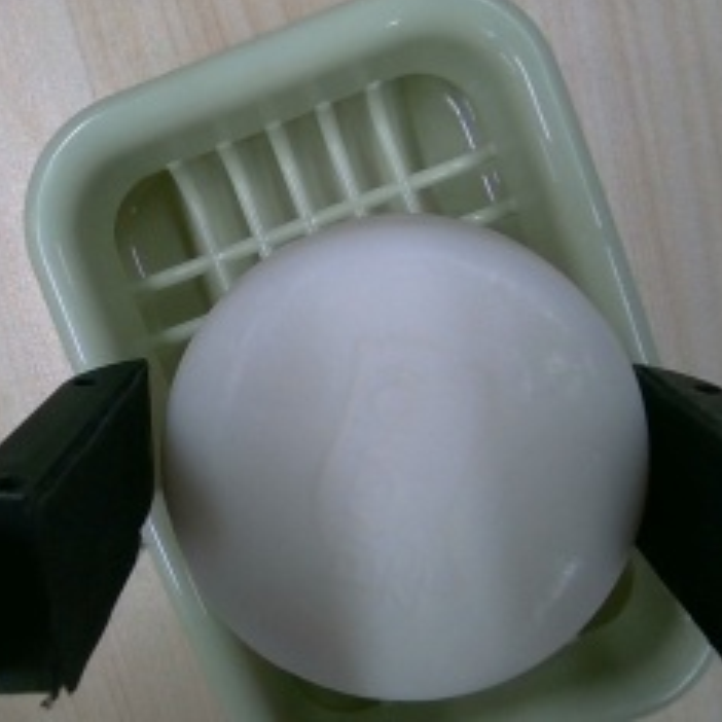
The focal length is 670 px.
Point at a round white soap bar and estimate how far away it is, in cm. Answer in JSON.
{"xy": [405, 436], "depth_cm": 7.1}
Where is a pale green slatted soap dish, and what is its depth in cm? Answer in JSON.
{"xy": [387, 109], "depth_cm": 11.8}
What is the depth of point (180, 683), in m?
0.14
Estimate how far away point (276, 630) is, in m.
0.08
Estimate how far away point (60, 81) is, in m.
0.13
